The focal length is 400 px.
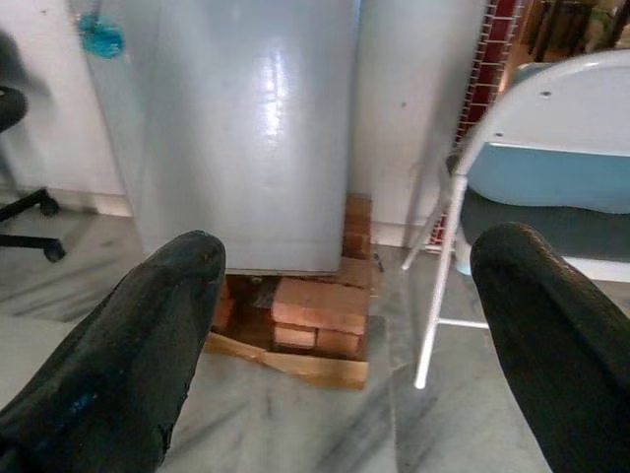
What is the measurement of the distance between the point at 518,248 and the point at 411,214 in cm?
119.2

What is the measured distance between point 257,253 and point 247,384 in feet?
1.007

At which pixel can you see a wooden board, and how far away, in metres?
(295, 363), 0.904 metres

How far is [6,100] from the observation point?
3.512ft

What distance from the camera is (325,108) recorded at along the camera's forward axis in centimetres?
68.4

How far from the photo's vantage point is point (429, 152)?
1.118 m

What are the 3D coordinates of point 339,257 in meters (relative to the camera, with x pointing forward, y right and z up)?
(0.882, 0.055, -0.054)

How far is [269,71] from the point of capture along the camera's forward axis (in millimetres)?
650

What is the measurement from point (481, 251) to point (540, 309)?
2.4cm

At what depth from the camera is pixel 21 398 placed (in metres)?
0.054

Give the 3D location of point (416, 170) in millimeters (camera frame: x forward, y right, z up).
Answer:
(1158, 300, 183)

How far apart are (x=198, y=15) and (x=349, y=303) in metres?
0.611

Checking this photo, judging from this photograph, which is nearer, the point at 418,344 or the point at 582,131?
the point at 582,131

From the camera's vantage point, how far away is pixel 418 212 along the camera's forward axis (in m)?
1.240

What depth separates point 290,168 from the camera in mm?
753

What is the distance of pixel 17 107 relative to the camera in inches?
43.07

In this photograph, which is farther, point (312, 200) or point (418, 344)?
point (418, 344)

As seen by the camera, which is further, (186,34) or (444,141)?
(444,141)
